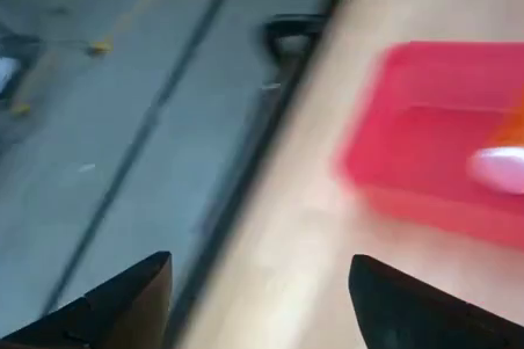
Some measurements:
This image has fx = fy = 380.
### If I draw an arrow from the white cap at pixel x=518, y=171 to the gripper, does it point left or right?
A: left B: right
A

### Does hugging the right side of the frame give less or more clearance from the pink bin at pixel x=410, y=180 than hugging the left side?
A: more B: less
B

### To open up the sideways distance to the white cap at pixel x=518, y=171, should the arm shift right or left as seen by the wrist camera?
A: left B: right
A

